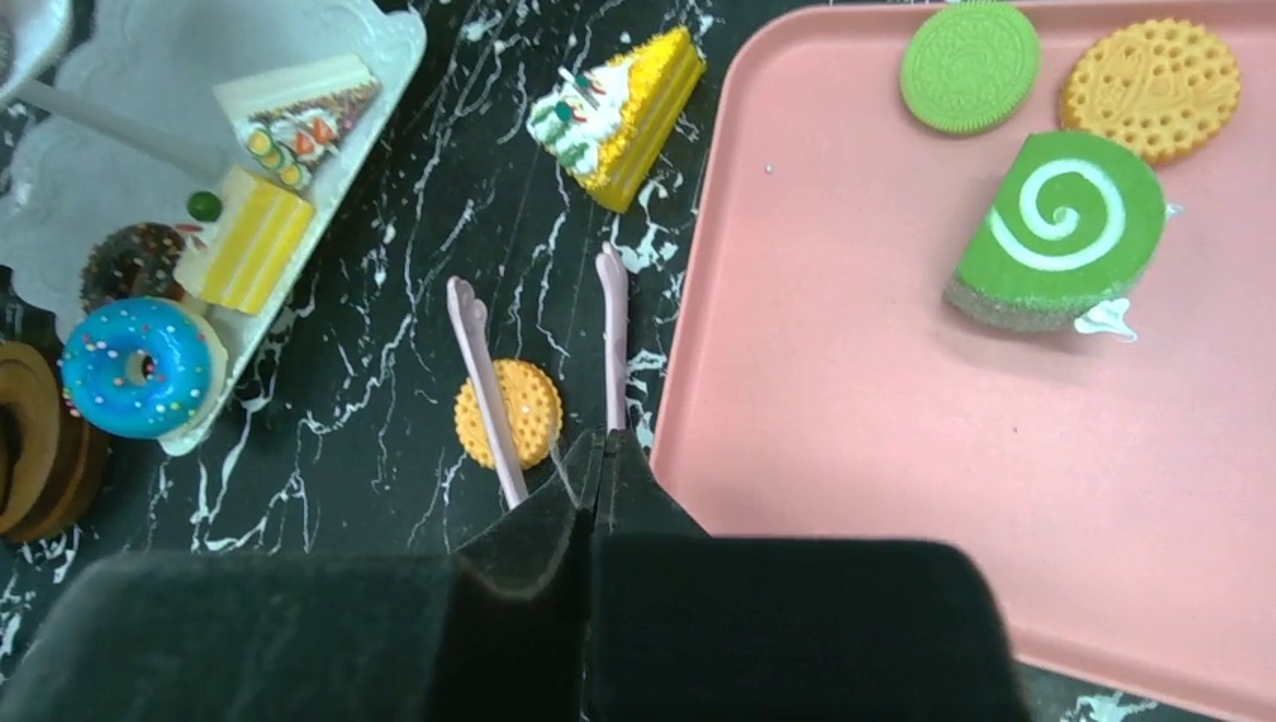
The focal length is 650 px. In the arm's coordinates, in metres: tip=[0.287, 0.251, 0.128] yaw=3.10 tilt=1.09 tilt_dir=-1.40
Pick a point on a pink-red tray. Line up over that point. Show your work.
Pink-red tray: at (1066, 452)
Spot straight below the gripper: (719, 460)
Gap right in the image: about 0.117 m
Gap up in the image: about 0.000 m
Image right, in the arm's axes = (cos(yaw), sin(yaw)) = (cos(3.10), sin(3.10)) = (-0.999, 0.042)
Image up, in the arm's axes = (-sin(yaw), cos(yaw)) = (-0.042, -0.999)
Move = gap right * image right + gap up * image up = 0.117 * (-0.999, 0.042) + 0.000 * (-0.042, -0.999) = (-0.117, 0.005) m
New position = tip + move = (0.287, 0.251) + (-0.117, 0.005) = (0.170, 0.256) m
Length of the move = sqrt((-0.117)^2 + 0.005^2) = 0.117 m
Lined up already (within 0.02 m)? 0.117 >= 0.02, so no
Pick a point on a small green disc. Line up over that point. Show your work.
Small green disc: at (972, 56)
Spot straight below the gripper: (719, 460)
Gap right in the image: about 0.099 m
Gap up in the image: about 0.138 m
Image right, in the arm's axes = (cos(yaw), sin(yaw)) = (cos(3.10), sin(3.10)) = (-0.999, 0.042)
Image up, in the arm's axes = (-sin(yaw), cos(yaw)) = (-0.042, -0.999)
Move = gap right * image right + gap up * image up = 0.099 * (-0.999, 0.042) + 0.138 * (-0.042, -0.999) = (-0.105, -0.134) m
New position = tip + move = (0.287, 0.251) + (-0.105, -0.134) = (0.182, 0.117) m
Length of the move = sqrt((-0.105)^2 + (-0.134)^2) = 0.170 m
Lined up already (within 0.02 m)? 0.170 >= 0.02, so no
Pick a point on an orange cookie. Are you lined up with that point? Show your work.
Orange cookie: at (1154, 81)
Spot straight below the gripper: (719, 460)
Gap right in the image: about 0.151 m
Gap up in the image: about 0.118 m
Image right, in the arm's axes = (cos(yaw), sin(yaw)) = (cos(3.10), sin(3.10)) = (-0.999, 0.042)
Image up, in the arm's axes = (-sin(yaw), cos(yaw)) = (-0.042, -0.999)
Move = gap right * image right + gap up * image up = 0.151 * (-0.999, 0.042) + 0.118 * (-0.042, -0.999) = (-0.156, -0.112) m
New position = tip + move = (0.287, 0.251) + (-0.156, -0.112) = (0.131, 0.139) m
Length of the move = sqrt((-0.156)^2 + (-0.112)^2) = 0.192 m
Lined up (within 0.02 m)? 0.192 >= 0.02, so no
